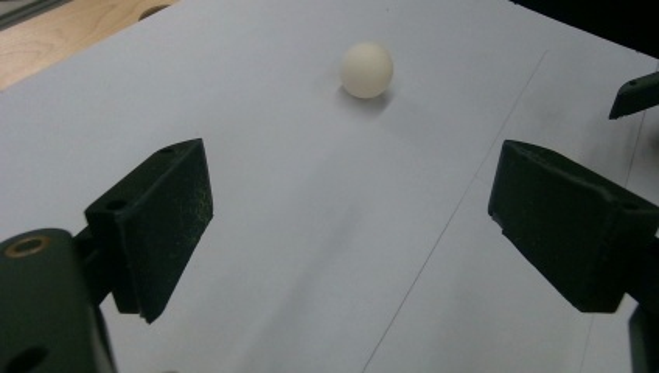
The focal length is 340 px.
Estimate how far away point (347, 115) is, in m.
0.252
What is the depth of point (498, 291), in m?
0.192
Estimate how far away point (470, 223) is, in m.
0.214
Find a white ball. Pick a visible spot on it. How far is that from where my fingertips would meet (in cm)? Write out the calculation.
Where the fingertips would meet: pixel (343, 171), depth ≈ 10.8 cm
White ball: pixel (367, 66), depth ≈ 23.3 cm
Ahead = object depth − fingertip depth = 23.3 − 10.8 = 12.5 cm
Right of the fingertips ≈ 2.2 cm
Down from the fingertips ≈ -7.9 cm
Total distance = √(ahead² + right² + down²) = √(12.5² + 2.2² + (-7.9)²) = 14.9 cm
